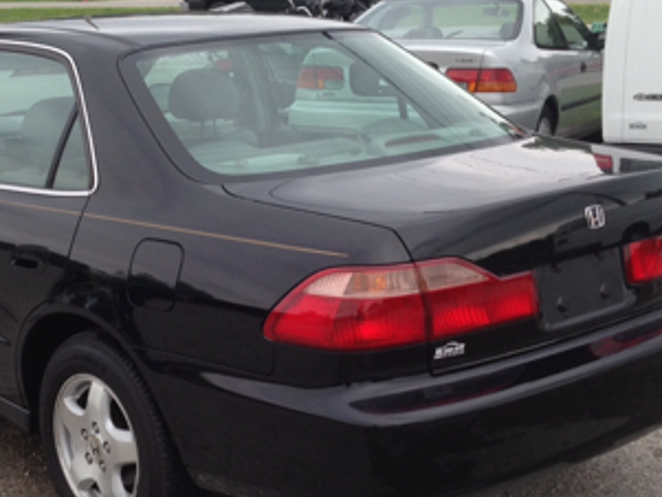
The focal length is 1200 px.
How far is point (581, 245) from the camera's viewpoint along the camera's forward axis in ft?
10.7

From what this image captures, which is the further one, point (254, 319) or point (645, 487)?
point (645, 487)

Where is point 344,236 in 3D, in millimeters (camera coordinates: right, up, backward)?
(31, 30, -2951)

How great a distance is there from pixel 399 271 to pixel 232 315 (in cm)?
45

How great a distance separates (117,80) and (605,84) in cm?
403

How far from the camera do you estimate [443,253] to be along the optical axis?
295 cm

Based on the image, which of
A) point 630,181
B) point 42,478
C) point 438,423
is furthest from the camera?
point 42,478

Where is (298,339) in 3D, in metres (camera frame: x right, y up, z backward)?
(-0.08, -0.22, -2.91)

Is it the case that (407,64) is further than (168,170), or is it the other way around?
(407,64)

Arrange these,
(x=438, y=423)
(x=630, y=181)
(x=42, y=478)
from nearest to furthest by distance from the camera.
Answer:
(x=438, y=423) → (x=630, y=181) → (x=42, y=478)

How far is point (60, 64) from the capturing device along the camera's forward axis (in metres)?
3.80

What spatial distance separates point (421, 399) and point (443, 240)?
1.27 ft

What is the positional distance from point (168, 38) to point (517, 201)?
4.44 feet

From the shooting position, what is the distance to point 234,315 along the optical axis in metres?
3.02

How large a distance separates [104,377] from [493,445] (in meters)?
1.11

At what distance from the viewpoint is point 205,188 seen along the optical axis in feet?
10.8

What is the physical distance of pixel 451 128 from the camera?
399cm

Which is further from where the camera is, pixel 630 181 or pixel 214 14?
pixel 214 14

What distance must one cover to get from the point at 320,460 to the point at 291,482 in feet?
0.42

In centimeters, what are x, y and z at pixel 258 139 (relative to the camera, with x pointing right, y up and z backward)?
(-22, 33, -365)

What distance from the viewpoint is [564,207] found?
323 centimetres

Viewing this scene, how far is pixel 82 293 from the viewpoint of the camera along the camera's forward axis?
11.1 ft

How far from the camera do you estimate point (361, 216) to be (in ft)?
9.94
